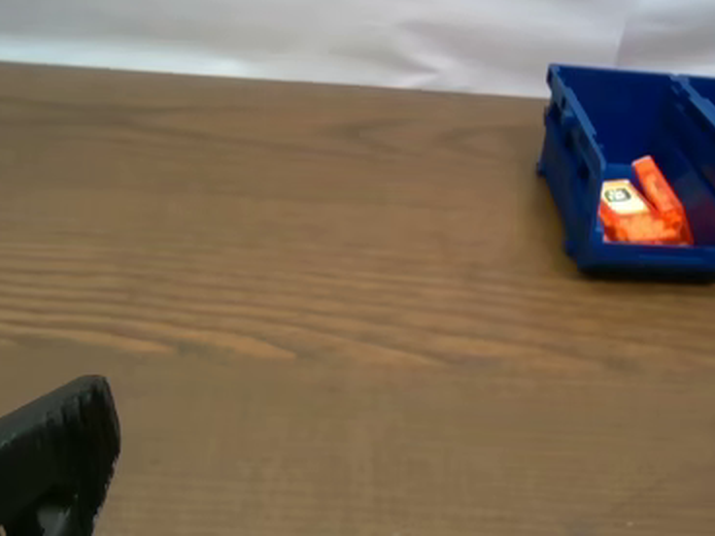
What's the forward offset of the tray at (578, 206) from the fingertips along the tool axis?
0.290m more.
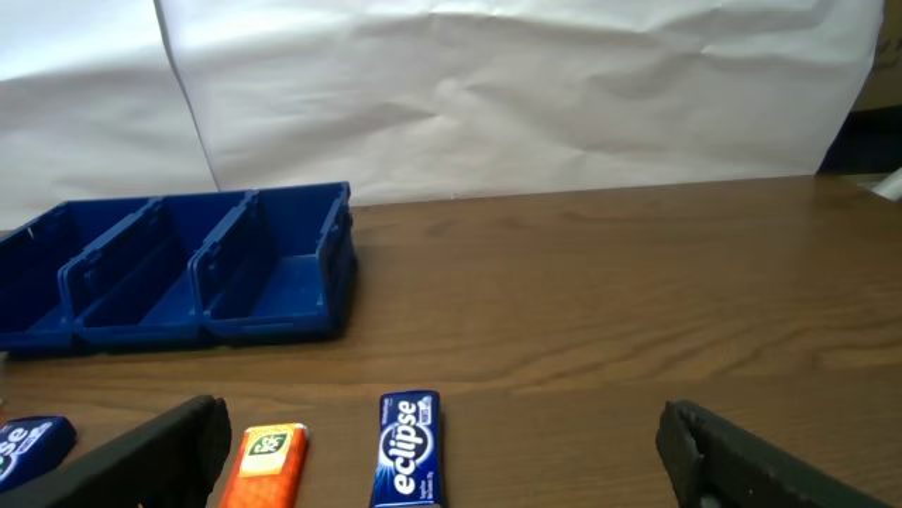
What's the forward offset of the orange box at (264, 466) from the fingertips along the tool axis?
0.101m more.
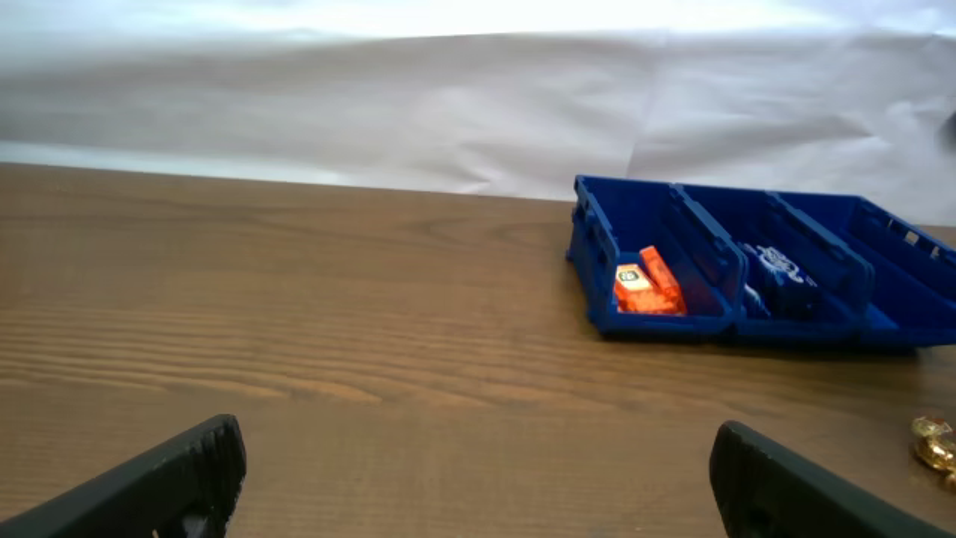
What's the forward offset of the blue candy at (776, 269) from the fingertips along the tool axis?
0.316m more.
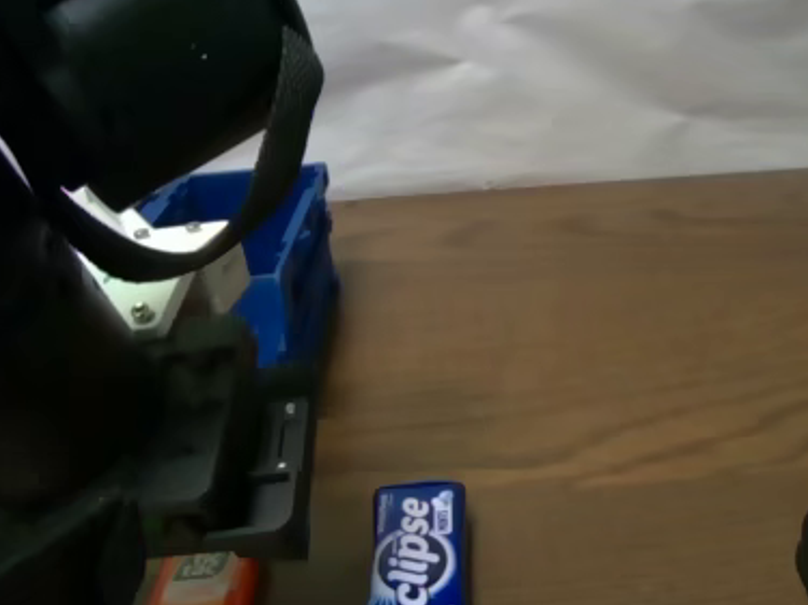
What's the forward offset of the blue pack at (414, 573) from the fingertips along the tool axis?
0.104m more.
